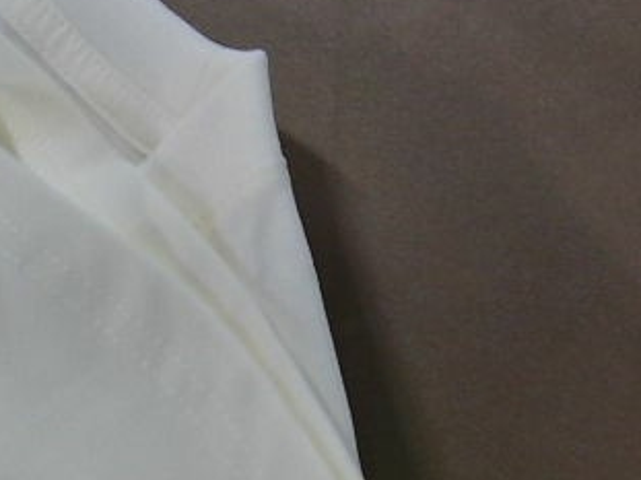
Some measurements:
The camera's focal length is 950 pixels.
Prompt: From this vantage point, how far off is the spot at pixel x=77, y=143? Use a full sentence.
Response: Along the camera's viewing axis, the spot at pixel x=77, y=143 is 8.5 inches out.

Prompt: Can you tell how far the spot at pixel x=580, y=361 is from the camera? Use a full sentence.
Response: Seen from the camera, the spot at pixel x=580, y=361 lies at a depth of 7.7 inches.

Prompt: Give the depth of the spot at pixel x=93, y=176 relative to the camera. Use a full sentence.
Response: The spot at pixel x=93, y=176 is at a depth of 8.3 inches.

